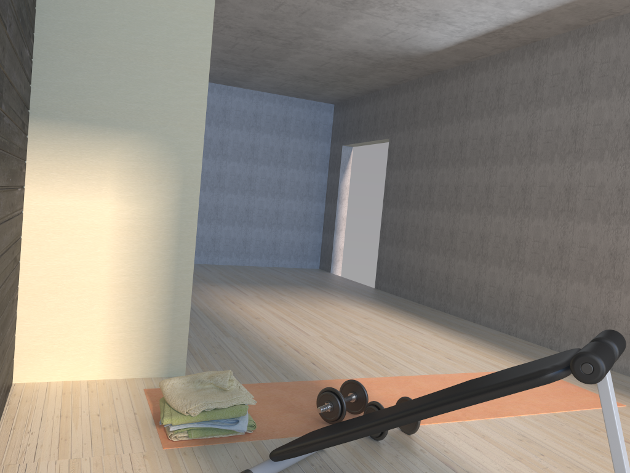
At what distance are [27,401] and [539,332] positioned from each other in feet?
13.3

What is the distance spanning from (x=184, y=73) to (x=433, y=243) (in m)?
4.08

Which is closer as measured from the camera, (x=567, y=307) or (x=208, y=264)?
(x=567, y=307)

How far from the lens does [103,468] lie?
2.04m

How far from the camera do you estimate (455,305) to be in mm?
5933

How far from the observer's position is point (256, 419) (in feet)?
8.62

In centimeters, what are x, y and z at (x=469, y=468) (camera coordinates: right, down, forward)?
(66, 98, 232)

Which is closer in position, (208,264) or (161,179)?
(161,179)

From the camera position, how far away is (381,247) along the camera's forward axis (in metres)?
7.43

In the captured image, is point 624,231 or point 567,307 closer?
point 624,231

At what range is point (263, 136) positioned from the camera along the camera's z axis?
28.4ft

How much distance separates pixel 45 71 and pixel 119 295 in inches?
47.6

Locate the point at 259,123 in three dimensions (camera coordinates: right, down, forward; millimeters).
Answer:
(-871, -1785, 8626)

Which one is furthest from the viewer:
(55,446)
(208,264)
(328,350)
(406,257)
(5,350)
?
(208,264)

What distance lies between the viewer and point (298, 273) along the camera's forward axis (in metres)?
8.35

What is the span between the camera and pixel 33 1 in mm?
2565

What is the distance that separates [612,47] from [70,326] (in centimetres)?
443

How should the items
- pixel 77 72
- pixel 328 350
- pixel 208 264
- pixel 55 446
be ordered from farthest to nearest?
pixel 208 264 → pixel 328 350 → pixel 77 72 → pixel 55 446

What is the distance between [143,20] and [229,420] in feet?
6.87

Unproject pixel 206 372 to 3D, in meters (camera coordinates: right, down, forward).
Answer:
(-0.52, 0.65, 2.62)

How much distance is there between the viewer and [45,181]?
2.79 meters

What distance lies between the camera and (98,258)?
2919 mm

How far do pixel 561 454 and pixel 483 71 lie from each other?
428 cm
